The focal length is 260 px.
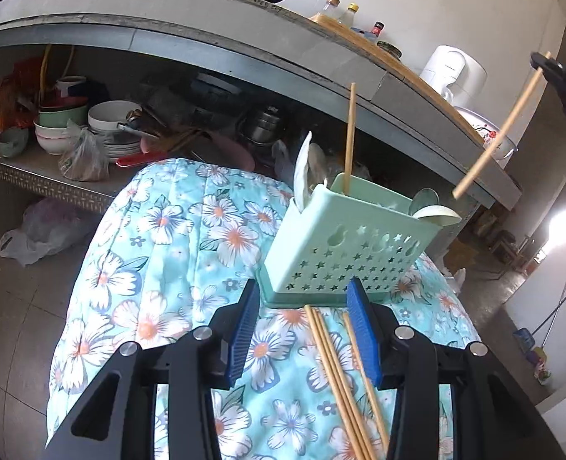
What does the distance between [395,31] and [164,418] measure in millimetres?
1158

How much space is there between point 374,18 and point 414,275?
88.9 cm

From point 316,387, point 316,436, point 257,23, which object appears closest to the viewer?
point 316,436

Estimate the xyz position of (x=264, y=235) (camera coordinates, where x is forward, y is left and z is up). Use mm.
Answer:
(335, 25, -7)

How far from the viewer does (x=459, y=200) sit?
55.5 centimetres

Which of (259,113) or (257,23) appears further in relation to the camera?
(259,113)

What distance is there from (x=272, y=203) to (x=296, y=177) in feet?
0.597

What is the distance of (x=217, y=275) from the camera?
260 mm

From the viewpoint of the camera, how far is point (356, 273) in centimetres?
27.9

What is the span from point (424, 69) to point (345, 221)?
2.785 ft

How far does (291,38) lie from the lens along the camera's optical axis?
26.5cm

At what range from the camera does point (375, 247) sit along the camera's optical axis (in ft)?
0.851

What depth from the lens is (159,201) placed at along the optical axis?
0.310 m

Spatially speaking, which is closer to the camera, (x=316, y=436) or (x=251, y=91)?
(x=316, y=436)

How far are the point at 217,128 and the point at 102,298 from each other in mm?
661

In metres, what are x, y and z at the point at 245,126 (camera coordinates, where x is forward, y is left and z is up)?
(0.782, 0.126, 0.337)

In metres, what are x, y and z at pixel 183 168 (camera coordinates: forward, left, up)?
(0.367, 0.155, 0.093)

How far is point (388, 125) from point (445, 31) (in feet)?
2.815

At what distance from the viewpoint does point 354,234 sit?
0.233 m

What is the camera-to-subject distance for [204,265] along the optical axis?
0.858 feet

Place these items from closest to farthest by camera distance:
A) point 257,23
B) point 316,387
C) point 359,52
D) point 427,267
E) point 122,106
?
point 316,387 → point 257,23 → point 359,52 → point 427,267 → point 122,106

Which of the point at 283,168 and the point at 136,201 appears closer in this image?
the point at 136,201

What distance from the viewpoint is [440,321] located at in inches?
13.16
